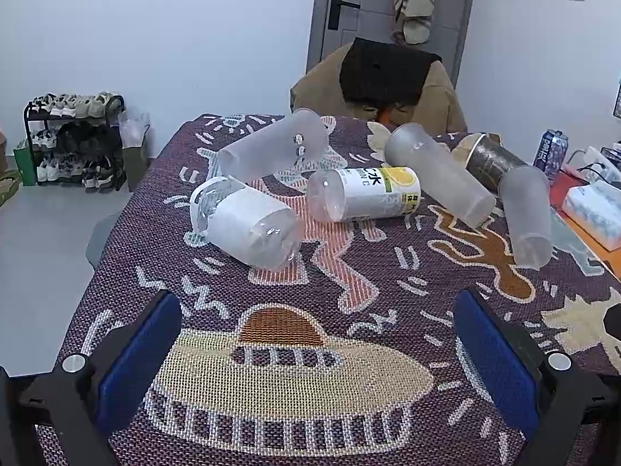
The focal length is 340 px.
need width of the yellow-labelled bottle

~6.1 centimeters

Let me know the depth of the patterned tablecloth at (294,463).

~17.1 centimeters

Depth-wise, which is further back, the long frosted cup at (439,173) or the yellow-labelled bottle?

the long frosted cup

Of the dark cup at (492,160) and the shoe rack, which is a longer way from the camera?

the shoe rack

